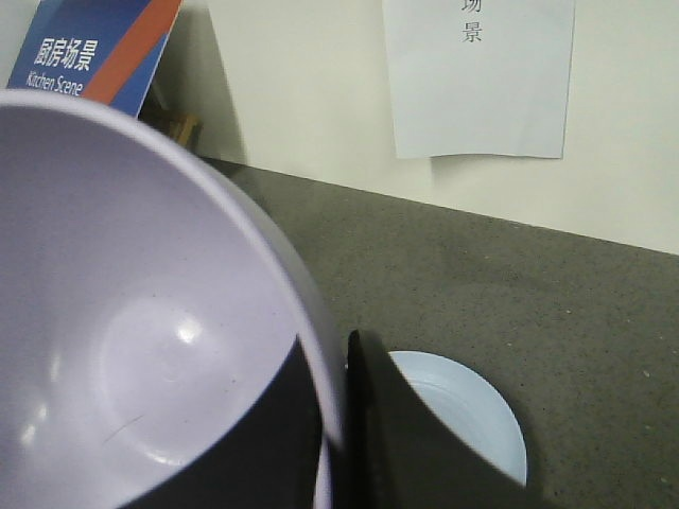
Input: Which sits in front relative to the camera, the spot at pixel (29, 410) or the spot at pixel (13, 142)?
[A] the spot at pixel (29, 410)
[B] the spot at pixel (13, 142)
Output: B
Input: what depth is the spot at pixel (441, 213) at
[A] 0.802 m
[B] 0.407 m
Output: A
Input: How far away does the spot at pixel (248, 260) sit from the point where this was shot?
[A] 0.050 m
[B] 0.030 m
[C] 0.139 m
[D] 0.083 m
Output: C
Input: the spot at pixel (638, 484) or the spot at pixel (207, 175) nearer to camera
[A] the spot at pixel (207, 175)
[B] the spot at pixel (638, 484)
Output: A
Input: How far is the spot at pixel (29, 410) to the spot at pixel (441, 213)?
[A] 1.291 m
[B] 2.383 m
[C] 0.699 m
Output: C
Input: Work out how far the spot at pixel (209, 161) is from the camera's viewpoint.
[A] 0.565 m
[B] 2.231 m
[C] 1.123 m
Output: C
